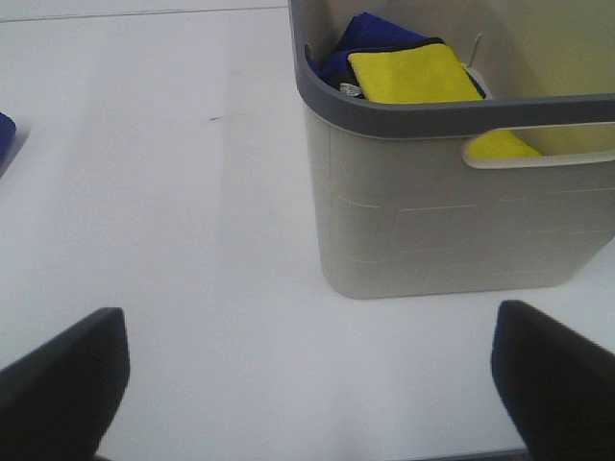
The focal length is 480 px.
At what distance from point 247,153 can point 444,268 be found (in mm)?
246

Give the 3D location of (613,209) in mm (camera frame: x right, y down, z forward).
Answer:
(196, -3, 311)

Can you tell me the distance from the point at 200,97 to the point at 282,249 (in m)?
0.240

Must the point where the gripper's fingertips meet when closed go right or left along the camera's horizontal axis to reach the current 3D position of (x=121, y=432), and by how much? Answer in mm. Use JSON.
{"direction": "left", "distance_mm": 129}

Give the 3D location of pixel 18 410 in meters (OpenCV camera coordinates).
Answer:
(-0.046, 0.031, 0.077)

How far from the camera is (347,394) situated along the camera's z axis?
0.354 meters

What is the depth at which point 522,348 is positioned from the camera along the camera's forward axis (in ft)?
0.351

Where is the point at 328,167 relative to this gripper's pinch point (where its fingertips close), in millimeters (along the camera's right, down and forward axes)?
(12, -59, 166)

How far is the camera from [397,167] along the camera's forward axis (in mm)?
261

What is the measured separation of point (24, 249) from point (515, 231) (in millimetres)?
407

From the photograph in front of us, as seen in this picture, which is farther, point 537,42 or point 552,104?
point 537,42

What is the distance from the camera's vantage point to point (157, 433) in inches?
13.26

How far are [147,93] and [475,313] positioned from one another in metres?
0.433

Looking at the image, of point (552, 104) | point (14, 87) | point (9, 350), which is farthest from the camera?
point (14, 87)

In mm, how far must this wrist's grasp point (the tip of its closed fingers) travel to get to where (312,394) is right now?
254

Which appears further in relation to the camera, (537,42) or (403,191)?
(537,42)

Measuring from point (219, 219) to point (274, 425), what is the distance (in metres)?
0.193

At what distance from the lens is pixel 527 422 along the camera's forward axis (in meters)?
0.107

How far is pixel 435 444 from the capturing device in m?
0.333

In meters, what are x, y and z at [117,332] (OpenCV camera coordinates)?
(-0.045, 0.028, 0.114)

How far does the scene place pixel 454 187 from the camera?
27.8 centimetres

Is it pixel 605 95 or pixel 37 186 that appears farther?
pixel 37 186

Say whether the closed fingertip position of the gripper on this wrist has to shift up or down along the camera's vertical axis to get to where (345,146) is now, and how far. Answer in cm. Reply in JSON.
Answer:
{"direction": "up", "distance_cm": 6.8}

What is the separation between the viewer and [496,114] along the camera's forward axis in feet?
0.755

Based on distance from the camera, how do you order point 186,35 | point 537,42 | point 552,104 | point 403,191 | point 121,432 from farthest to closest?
point 186,35 > point 537,42 > point 121,432 > point 403,191 > point 552,104

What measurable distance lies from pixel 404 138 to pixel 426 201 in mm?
62

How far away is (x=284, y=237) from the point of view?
0.442 m
